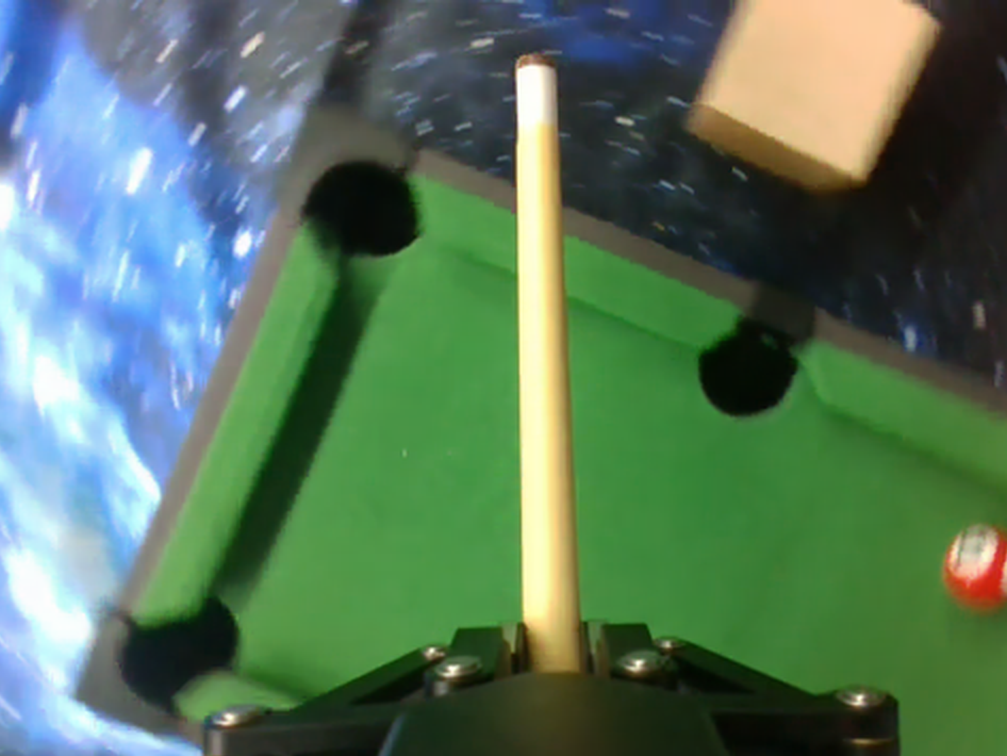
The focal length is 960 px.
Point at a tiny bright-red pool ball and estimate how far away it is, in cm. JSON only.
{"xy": [984, 561], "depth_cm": 35.4}
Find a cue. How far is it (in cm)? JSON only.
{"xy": [550, 586], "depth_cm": 16.7}
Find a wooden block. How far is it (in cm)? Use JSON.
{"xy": [814, 71], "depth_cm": 34.0}
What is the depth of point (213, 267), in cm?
37.7
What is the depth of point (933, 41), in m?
0.390
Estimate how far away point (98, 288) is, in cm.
37.6
